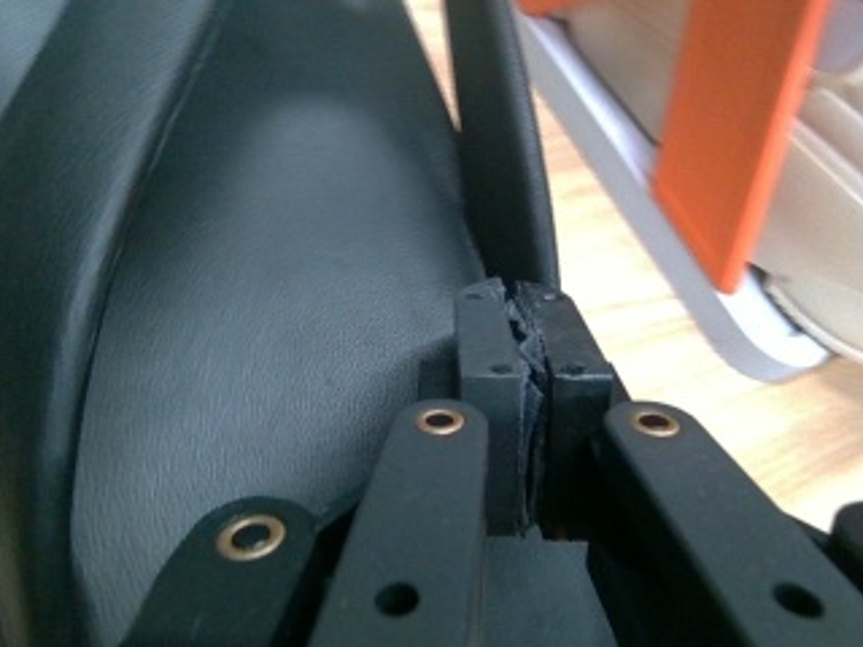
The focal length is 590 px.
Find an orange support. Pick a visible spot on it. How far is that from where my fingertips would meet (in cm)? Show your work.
Where the fingertips would meet: pixel (503, 334), depth ~ 11.2 cm
Orange support: pixel (751, 47), depth ~ 13.6 cm
Forward = object depth - fingertip depth = 13.6 - 11.2 = 2.4 cm
Right of the fingertips ~ 6.0 cm
Down from the fingertips ~ -6.7 cm
Total distance = sqrt(forward**2 + right**2 + down**2) = sqrt(2.4**2 + 6.0**2 + (-6.7)**2) = 9.3 cm
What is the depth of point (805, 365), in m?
0.167
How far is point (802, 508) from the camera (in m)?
0.159
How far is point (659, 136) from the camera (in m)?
0.180
